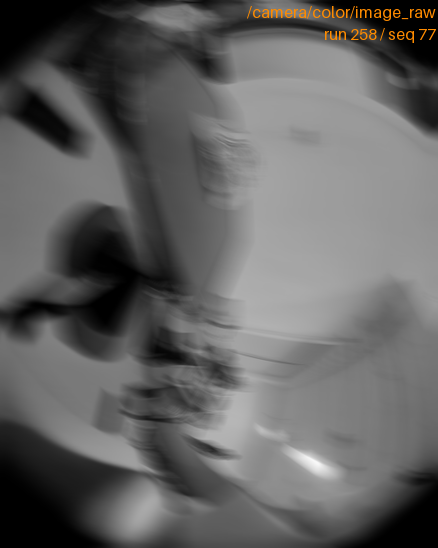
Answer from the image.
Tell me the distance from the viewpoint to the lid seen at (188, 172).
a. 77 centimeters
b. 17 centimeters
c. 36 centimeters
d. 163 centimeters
b
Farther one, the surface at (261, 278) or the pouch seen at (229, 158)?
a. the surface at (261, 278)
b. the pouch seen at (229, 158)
a
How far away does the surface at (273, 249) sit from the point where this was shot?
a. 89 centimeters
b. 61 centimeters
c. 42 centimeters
a
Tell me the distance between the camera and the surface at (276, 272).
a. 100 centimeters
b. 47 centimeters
a
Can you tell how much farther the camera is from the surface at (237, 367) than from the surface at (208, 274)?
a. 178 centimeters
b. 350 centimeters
b
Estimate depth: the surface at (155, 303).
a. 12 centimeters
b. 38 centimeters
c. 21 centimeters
c
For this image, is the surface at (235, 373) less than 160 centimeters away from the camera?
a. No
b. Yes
a
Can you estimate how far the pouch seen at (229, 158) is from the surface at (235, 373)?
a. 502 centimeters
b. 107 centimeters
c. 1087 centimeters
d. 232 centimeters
a
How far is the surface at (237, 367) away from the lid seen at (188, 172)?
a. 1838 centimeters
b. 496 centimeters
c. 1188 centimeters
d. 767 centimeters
b
